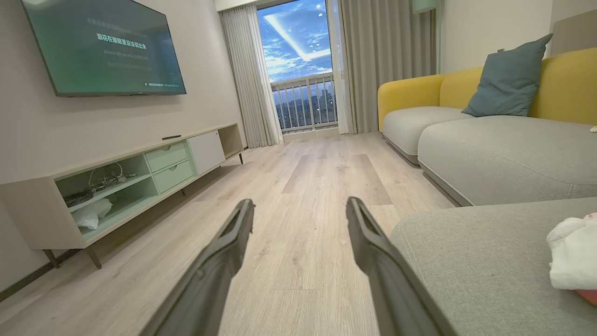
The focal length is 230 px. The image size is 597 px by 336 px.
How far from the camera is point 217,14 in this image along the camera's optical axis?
333.4cm

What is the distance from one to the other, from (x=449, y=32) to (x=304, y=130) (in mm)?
2315

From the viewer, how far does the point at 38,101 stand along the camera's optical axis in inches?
44.96

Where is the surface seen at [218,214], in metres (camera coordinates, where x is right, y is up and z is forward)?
(-0.523, -0.302, 1.527)

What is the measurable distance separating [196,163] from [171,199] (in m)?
0.406

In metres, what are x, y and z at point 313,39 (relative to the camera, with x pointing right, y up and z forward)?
(0.232, 1.996, 3.569)

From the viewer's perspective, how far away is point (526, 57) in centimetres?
122.7

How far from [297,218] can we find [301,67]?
3047 mm

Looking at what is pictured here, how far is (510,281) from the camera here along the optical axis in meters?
0.277

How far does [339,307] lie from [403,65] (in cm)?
352.7

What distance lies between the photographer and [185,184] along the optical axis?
69.24 inches

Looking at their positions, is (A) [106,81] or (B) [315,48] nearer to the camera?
(A) [106,81]

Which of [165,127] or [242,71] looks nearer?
[165,127]

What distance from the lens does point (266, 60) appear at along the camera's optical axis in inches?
143.08

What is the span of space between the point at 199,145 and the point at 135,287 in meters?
1.209

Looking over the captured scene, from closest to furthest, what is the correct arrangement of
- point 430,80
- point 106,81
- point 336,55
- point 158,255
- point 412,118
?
point 158,255 → point 106,81 → point 412,118 → point 430,80 → point 336,55

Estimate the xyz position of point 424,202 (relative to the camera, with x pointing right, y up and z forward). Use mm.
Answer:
(671, -182, 1230)

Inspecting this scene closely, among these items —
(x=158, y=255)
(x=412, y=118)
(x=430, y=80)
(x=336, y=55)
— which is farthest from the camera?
(x=336, y=55)

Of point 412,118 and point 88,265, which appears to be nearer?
point 88,265

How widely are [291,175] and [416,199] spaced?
107.9 cm

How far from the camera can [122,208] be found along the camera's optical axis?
4.581ft

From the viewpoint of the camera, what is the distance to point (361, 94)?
11.456 feet

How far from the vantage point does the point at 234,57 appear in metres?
3.487
